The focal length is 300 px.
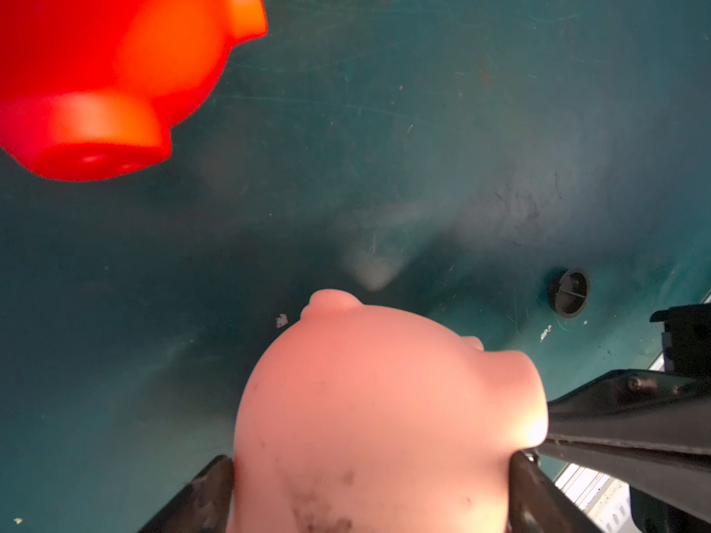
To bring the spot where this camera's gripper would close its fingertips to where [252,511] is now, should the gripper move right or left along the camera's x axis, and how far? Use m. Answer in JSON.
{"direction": "left", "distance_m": 0.033}

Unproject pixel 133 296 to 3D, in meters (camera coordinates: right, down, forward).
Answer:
(-0.091, 0.012, 0.127)

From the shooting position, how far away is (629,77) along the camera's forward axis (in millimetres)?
194

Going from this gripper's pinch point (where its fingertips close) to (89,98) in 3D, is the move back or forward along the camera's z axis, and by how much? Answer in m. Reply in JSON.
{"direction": "back", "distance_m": 0.032}

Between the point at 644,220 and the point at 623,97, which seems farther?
the point at 644,220

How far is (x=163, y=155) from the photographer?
7.8 centimetres

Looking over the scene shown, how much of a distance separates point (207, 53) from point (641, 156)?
28.1cm

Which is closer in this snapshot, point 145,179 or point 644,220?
point 145,179

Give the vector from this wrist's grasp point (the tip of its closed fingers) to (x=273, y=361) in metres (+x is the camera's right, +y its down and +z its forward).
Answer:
(-0.031, -0.023, 0.006)

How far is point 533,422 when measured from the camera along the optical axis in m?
0.087

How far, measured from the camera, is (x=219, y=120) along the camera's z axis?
4.99 inches

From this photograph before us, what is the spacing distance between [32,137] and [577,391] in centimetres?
20.2

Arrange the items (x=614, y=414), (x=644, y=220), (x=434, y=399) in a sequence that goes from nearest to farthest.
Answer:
(x=434, y=399) < (x=614, y=414) < (x=644, y=220)

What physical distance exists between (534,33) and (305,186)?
154 mm

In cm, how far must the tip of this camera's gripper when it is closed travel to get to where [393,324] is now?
3.6

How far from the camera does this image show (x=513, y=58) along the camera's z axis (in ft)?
0.540

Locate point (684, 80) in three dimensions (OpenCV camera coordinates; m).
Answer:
(0.240, -0.128, 0.211)

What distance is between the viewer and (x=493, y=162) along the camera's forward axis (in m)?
0.171

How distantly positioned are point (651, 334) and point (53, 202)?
1.337 feet

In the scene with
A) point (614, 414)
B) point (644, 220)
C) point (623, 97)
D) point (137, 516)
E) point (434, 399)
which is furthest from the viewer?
point (644, 220)

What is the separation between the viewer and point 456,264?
6.87 inches

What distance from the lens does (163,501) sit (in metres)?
0.144

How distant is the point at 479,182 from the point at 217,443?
0.190 m

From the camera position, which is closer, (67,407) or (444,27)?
(67,407)

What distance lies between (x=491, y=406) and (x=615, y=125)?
0.218 m

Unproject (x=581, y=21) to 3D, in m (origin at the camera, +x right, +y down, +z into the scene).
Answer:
(0.134, -0.136, 0.175)

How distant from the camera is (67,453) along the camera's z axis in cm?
12.9
